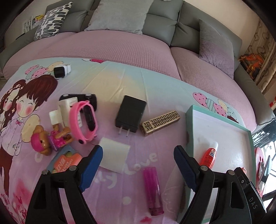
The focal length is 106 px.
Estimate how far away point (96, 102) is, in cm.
17.4
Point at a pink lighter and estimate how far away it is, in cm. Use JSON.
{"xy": [152, 187], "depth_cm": 12.8}
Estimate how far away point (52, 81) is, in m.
0.20
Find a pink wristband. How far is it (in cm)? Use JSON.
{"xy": [83, 120], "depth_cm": 16.9}
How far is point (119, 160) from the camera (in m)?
0.13
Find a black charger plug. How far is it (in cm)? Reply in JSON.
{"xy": [130, 113], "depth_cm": 16.8}
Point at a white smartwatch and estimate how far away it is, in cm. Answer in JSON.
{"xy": [62, 69], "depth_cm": 19.6}
